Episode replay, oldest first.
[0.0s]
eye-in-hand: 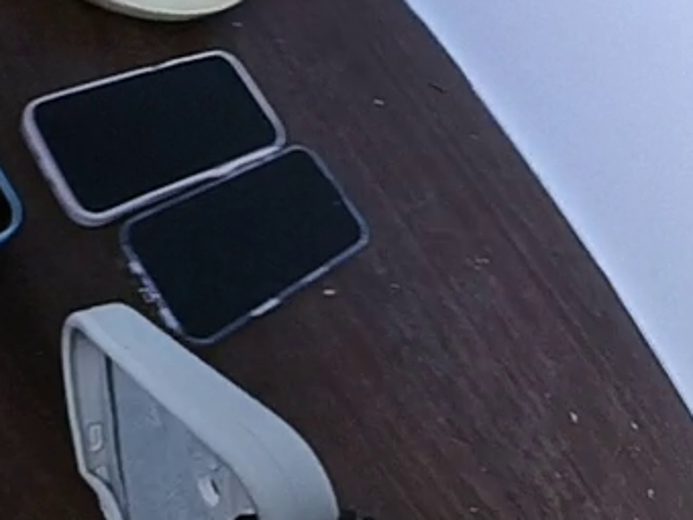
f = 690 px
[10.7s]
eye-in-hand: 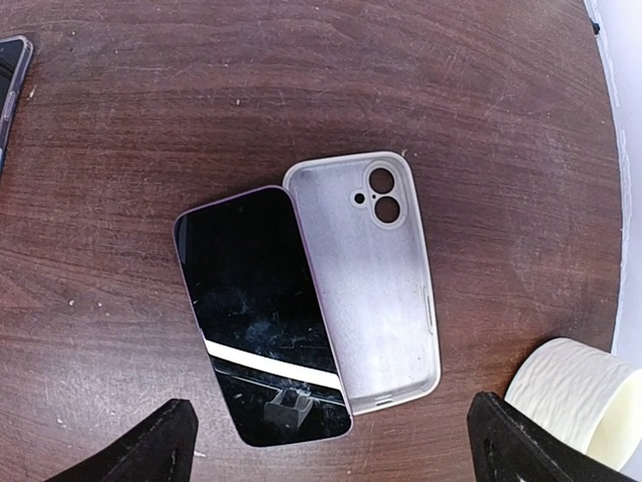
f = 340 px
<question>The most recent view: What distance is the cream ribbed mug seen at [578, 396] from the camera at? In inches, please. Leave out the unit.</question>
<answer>6.2</answer>
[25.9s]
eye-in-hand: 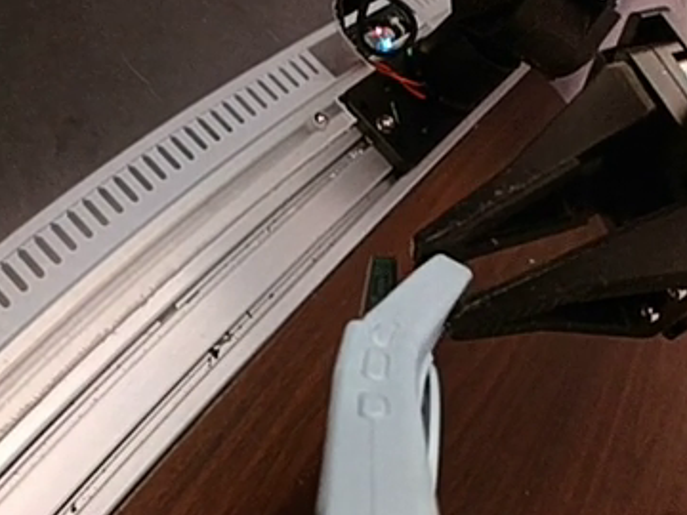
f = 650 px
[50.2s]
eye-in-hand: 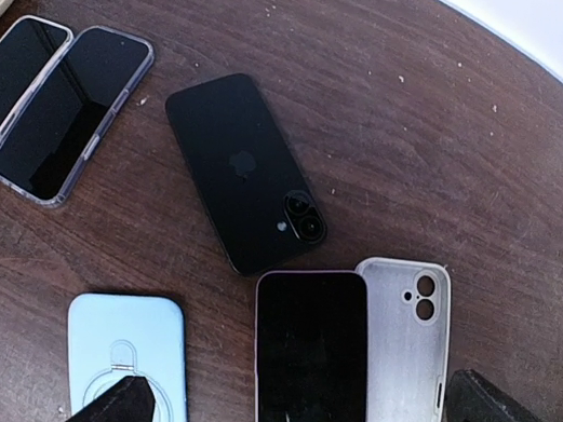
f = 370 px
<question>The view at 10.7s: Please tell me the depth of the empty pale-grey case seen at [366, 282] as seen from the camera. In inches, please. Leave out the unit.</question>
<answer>7.7</answer>
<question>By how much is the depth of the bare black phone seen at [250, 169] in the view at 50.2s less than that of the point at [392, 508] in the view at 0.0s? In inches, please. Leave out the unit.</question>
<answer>4.5</answer>
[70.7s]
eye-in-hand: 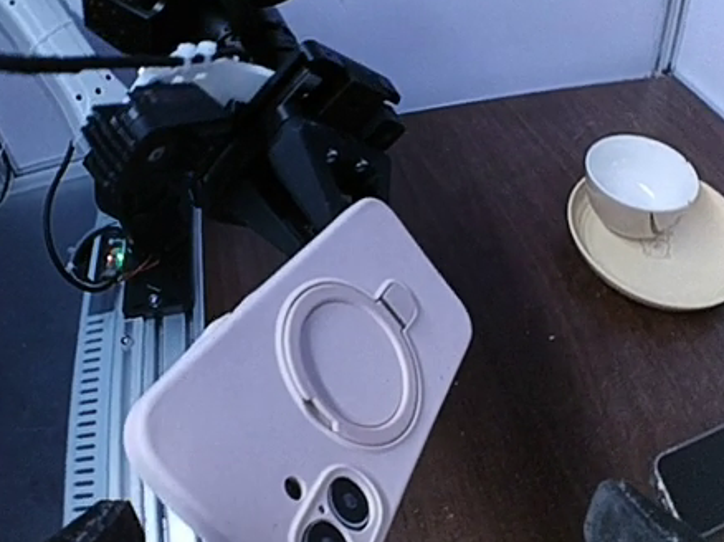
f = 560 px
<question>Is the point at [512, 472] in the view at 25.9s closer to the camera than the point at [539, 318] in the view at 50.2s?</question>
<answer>no</answer>
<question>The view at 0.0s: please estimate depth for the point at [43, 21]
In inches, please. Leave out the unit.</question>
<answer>14.1</answer>
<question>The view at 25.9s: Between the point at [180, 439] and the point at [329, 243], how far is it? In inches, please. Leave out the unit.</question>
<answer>5.8</answer>
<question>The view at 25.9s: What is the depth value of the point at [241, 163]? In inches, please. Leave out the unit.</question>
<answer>14.6</answer>
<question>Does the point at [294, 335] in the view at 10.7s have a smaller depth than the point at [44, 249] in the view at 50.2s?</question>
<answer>yes</answer>
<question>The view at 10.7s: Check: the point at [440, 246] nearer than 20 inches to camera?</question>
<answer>yes</answer>
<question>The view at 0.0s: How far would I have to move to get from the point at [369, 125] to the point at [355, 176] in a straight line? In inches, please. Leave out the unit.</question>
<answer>2.1</answer>
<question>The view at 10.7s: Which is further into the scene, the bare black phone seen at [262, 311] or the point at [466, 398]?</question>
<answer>point at [466, 398]</answer>
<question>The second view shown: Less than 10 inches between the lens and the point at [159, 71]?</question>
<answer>yes</answer>
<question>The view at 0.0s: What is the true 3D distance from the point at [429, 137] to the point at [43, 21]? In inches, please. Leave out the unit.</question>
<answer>11.8</answer>
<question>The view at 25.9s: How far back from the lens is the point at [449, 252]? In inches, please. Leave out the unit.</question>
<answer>6.9</answer>
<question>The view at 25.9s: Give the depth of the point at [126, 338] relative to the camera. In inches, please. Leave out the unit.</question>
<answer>11.8</answer>
